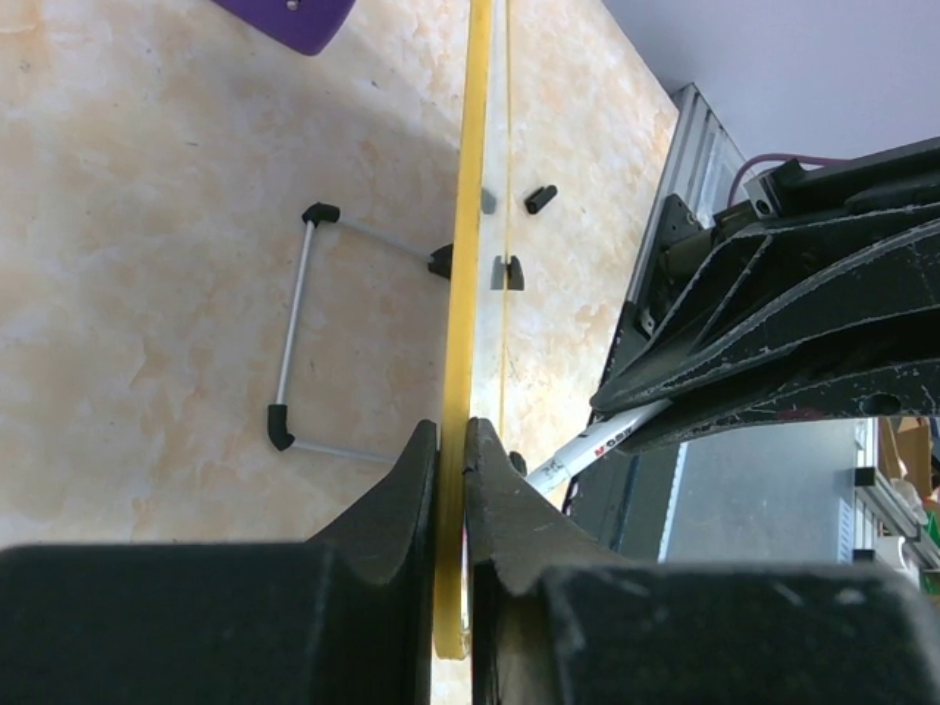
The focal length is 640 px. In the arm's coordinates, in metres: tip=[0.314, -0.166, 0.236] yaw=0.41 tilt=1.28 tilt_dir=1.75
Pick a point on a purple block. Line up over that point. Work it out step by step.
Purple block: pixel (303, 28)
Where the gripper would land: (187, 504)
Error right in the image ≈ 0.023 m
Error up in the image ≈ 0.299 m
Image right, in the arm's axes = (cos(yaw), sin(yaw)) = (cos(0.41), sin(0.41)) = (0.917, 0.399)
Image up, in the arm's axes = (-sin(yaw), cos(yaw)) = (-0.399, 0.917)
Move = error right · image right + error up · image up = 0.023 · (0.917, 0.399) + 0.299 · (-0.399, 0.917) = (-0.098, 0.283) m
New position = tip + move = (0.314, -0.166) + (-0.098, 0.283) = (0.216, 0.117) m
Length of the move = √((-0.098)² + 0.283²) = 0.299 m
Lined up before the move (within 0.02 m)? 0.299 ≥ 0.02, so no
